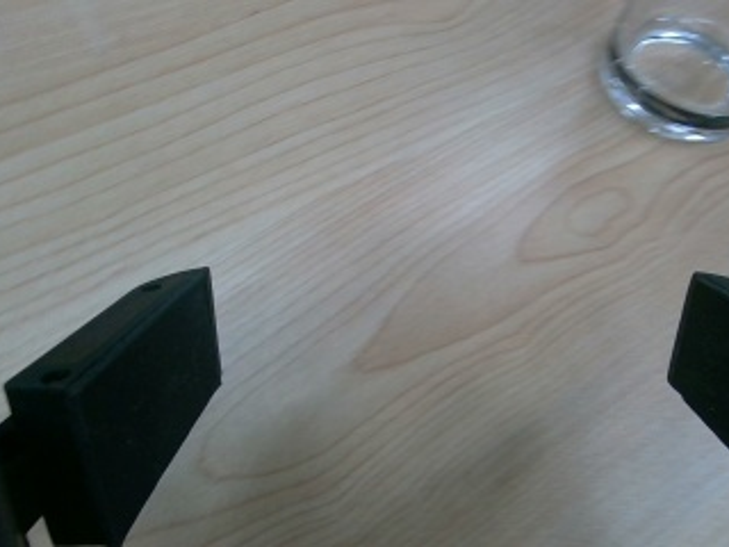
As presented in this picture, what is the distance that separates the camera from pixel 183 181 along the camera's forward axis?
0.153 metres

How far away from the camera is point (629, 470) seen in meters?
0.116

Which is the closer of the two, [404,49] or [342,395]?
[342,395]

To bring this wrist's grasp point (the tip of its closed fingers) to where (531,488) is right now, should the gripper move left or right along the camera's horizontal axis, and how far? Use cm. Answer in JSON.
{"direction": "right", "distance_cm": 2.2}

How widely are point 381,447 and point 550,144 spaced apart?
0.111 meters

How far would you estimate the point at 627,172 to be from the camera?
15.6cm

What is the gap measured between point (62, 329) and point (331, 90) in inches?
4.27

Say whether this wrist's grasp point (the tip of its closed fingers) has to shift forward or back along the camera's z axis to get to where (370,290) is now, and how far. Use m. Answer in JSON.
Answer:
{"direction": "forward", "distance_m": 0.025}

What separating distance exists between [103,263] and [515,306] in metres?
0.114

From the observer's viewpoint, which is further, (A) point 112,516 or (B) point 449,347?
(B) point 449,347

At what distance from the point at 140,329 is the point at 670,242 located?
5.74 inches

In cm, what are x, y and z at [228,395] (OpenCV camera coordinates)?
(-3.3, 3.0, 12.4)

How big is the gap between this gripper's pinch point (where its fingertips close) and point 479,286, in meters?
0.030

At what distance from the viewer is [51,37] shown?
179mm

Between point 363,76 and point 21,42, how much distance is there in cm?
11.8

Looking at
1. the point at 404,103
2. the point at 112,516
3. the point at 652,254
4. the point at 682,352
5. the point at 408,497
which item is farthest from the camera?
the point at 404,103

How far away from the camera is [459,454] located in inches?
4.65

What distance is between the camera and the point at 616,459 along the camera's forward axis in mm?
117

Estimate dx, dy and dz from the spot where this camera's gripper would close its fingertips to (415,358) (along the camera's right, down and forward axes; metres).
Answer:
(-0.004, 0.015, 0.016)

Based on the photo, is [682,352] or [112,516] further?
[682,352]

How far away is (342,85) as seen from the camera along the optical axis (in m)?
0.171

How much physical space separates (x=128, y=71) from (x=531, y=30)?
0.147 m

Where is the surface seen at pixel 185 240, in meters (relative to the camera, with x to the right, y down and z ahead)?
(-0.050, -0.009, 0.144)

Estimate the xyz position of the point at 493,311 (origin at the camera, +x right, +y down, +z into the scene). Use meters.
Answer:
(0.036, 0.010, 0.135)

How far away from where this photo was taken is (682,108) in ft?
0.497

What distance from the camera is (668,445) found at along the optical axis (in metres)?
0.119

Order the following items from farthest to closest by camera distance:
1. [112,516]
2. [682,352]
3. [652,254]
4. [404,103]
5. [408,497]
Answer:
1. [404,103]
2. [652,254]
3. [408,497]
4. [682,352]
5. [112,516]
